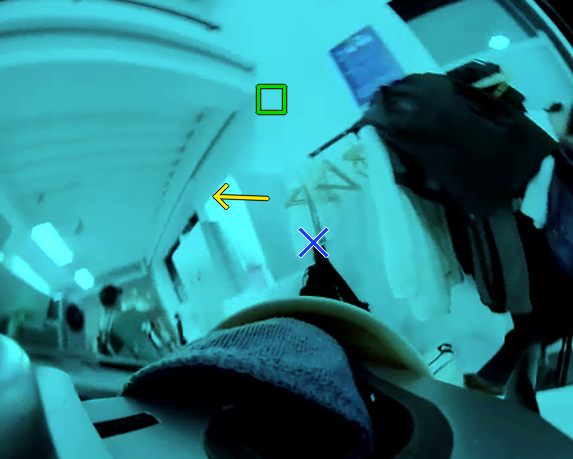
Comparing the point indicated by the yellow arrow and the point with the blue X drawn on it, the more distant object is the point indicated by the yellow arrow.
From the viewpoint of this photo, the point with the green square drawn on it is 134.8 cm away.
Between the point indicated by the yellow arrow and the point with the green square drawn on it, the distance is 77.9 cm.
